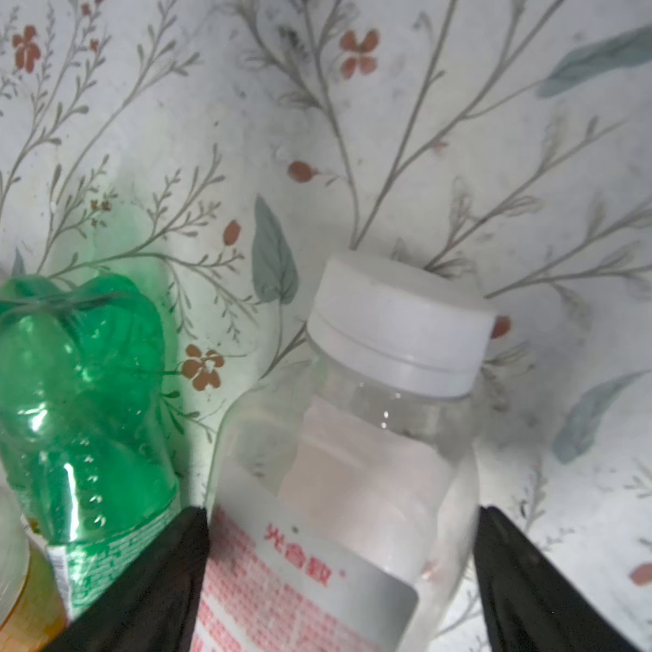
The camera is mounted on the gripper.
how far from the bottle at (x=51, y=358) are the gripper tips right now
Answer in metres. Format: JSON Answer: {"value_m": 0.089}
